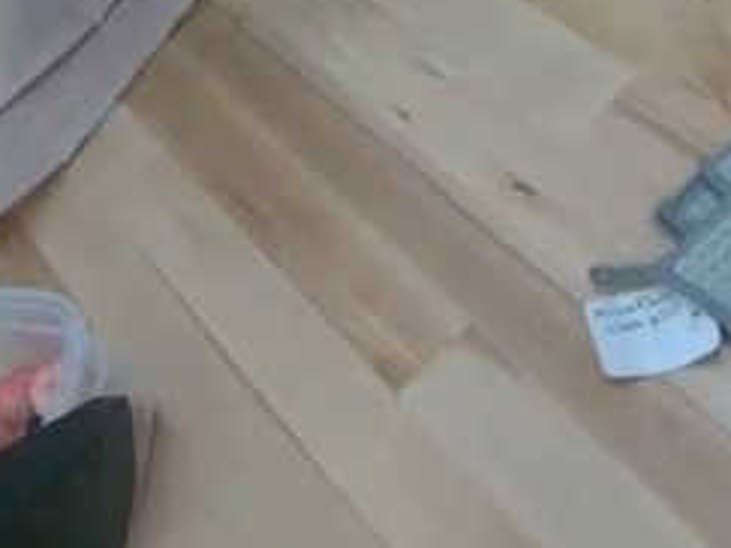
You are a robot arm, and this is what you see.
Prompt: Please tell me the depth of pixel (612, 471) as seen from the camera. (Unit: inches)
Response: 14.6 in

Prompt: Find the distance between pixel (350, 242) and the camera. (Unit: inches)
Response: 18.1 in

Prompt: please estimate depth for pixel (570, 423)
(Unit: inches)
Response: 15.2 in

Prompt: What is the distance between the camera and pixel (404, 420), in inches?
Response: 16.2 in

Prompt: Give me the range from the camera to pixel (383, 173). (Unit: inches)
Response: 18.5 in

